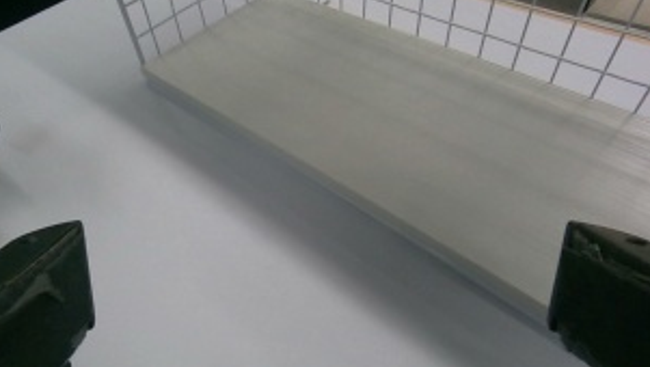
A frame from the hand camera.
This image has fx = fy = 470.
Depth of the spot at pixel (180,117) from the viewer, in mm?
343 mm
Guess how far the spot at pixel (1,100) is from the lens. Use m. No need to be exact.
0.37 m
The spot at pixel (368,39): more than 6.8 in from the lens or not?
Yes
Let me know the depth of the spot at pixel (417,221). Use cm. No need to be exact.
25 cm
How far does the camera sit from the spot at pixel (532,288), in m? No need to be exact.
0.23 m
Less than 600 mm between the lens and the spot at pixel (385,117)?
Yes
